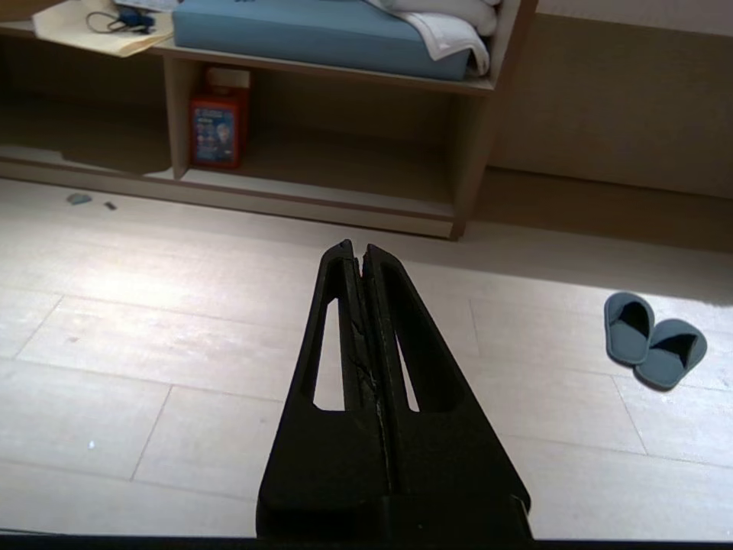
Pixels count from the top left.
Prompt: distance from camera to point x=563, y=225, in m? No need to be exact.
Response: Depth: 1.6 m.

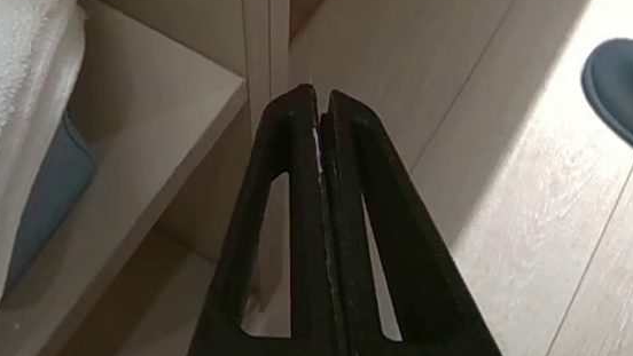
Prompt: distance from camera to point x=357, y=61, in m? No need to be exact.
Response: Depth: 0.8 m.

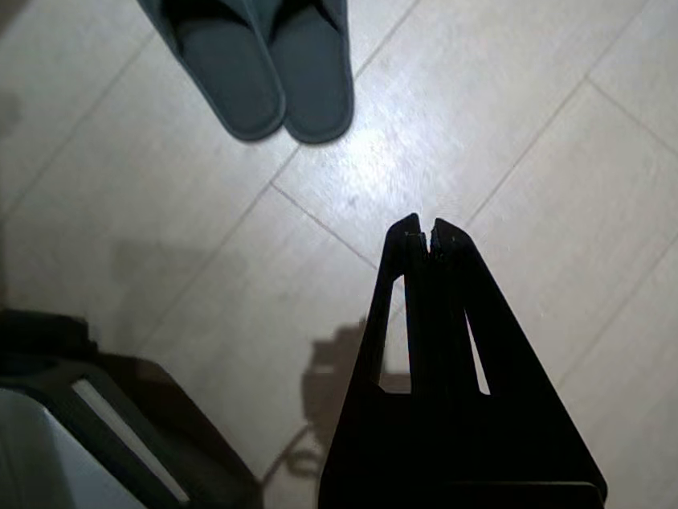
Prompt: distance from camera to point x=264, y=38, in m? No need to be exact.
Response: Depth: 0.6 m.

